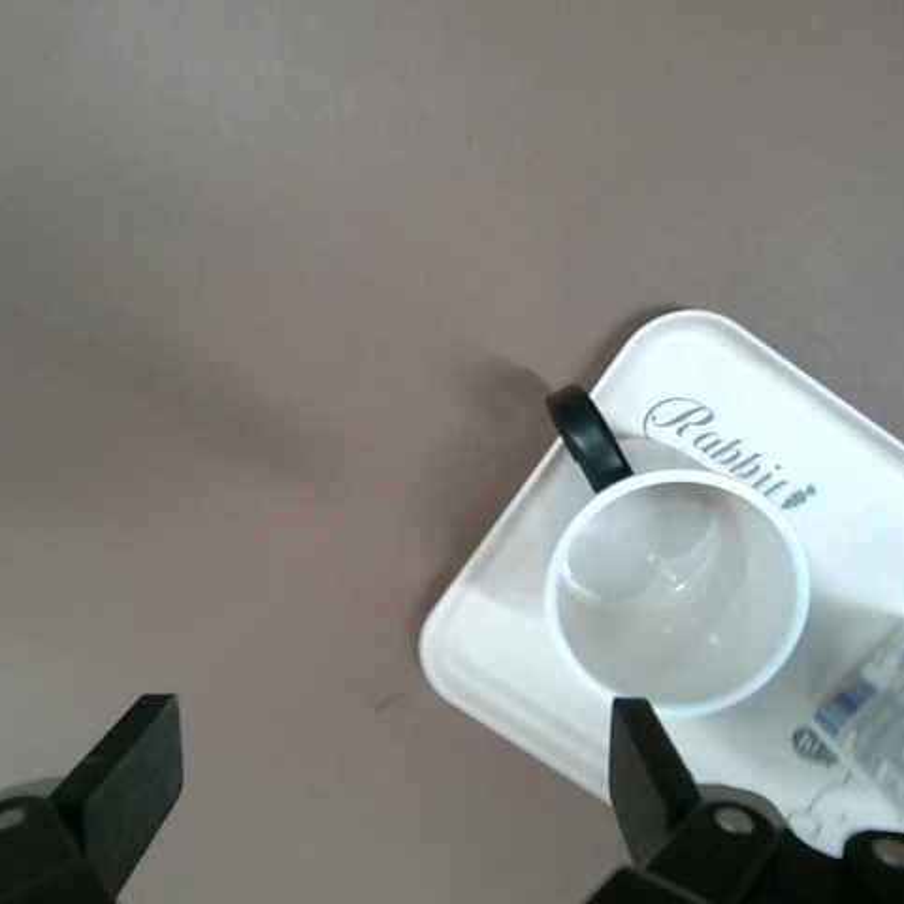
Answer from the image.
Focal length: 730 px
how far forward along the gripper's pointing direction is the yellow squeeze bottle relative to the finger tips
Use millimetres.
There isn't a yellow squeeze bottle in this view.
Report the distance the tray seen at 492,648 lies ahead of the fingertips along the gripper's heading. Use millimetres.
About 191 millimetres.
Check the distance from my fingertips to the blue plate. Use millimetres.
I can't find the blue plate in this picture.
